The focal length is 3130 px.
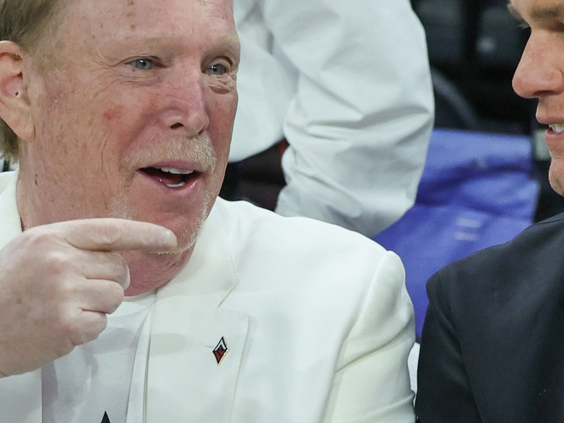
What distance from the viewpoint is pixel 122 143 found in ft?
12.6

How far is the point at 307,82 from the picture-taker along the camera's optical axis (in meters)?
5.26

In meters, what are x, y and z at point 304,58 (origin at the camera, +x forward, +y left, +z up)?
(5.22, -0.04, 0.25)

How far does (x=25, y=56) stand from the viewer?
3966 millimetres

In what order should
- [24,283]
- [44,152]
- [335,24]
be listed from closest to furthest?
1. [24,283]
2. [44,152]
3. [335,24]

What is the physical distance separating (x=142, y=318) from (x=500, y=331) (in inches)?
18.0

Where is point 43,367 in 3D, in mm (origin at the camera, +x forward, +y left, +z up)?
(3866, 294, -192)

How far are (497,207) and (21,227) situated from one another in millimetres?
2299

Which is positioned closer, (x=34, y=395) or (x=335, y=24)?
(x=34, y=395)

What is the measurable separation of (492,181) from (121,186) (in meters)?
2.50

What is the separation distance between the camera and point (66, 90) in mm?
3852

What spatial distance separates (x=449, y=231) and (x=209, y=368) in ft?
7.26

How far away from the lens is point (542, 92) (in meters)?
3.90

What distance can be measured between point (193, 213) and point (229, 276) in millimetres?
171

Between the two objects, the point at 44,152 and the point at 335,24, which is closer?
the point at 44,152

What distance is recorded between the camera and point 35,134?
3.98 m

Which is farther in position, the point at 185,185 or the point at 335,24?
the point at 335,24

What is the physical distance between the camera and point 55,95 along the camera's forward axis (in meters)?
3.88

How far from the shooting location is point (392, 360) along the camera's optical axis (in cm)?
404

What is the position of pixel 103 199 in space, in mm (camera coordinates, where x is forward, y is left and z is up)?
(3866, 219, 15)

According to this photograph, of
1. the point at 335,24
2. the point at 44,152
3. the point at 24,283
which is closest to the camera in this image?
the point at 24,283

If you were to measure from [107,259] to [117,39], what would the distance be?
49cm

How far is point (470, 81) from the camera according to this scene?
9073 millimetres
